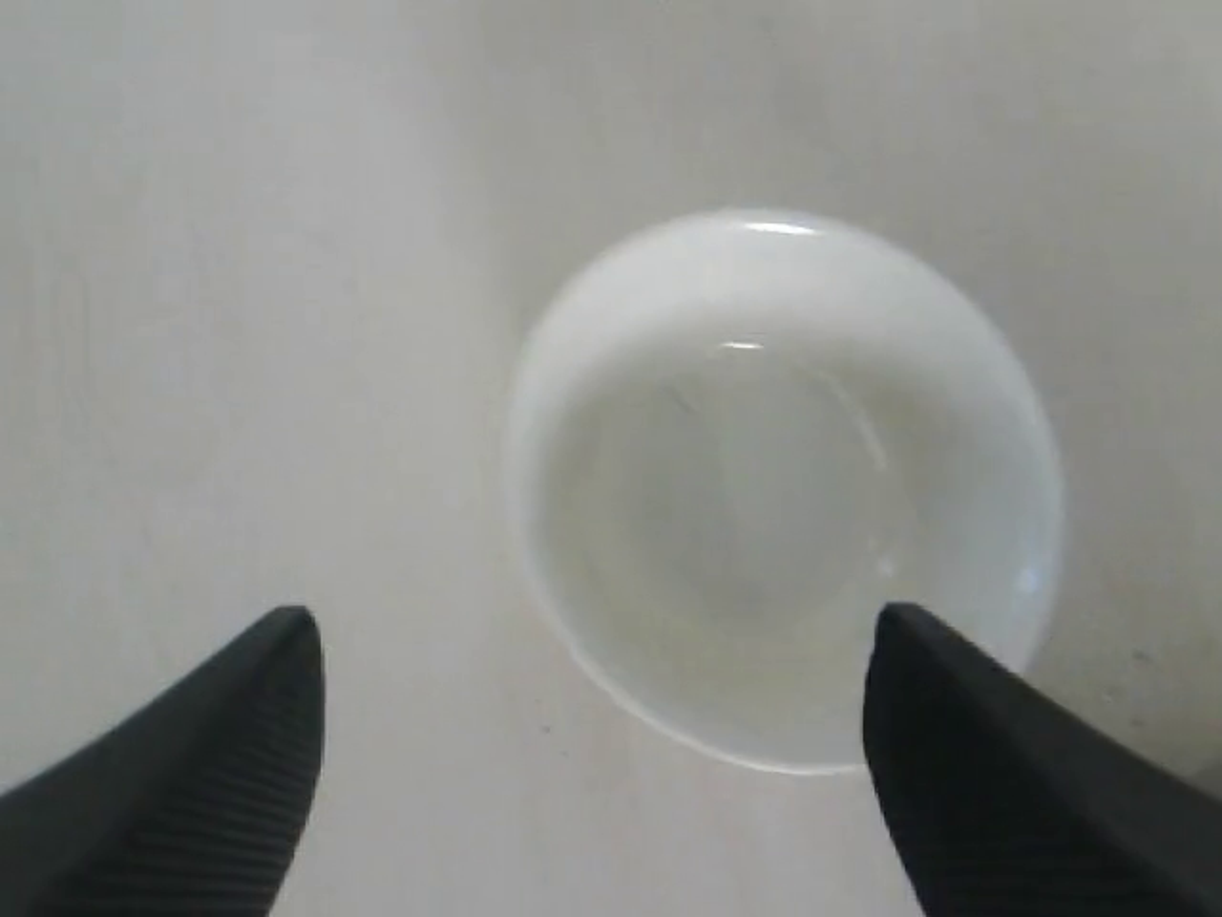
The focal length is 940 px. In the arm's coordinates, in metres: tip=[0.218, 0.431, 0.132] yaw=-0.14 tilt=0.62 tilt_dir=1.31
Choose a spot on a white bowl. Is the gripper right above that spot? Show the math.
White bowl: pixel (783, 488)
Where the gripper would land: (552, 669)
Error right in the image ≈ 0.064 m
Error up in the image ≈ 0.050 m
Image right, in the arm's axes = (cos(yaw), sin(yaw)) = (cos(-0.14), sin(-0.14)) = (0.990, -0.140)
Image up, in the arm's axes = (-sin(yaw), cos(yaw)) = (0.140, 0.990)
Move = error right × image right + error up × image up = 0.064 × (0.990, -0.140) + 0.050 × (0.140, 0.990) = (0.070, 0.041) m
New position = tip + move = (0.218, 0.431) + (0.070, 0.041) = (0.288, 0.472) m
Distance to move = √(0.070² + 0.041²) = 0.081 m
Lined up (within 0.02 m)? 0.081 ≥ 0.02, so no
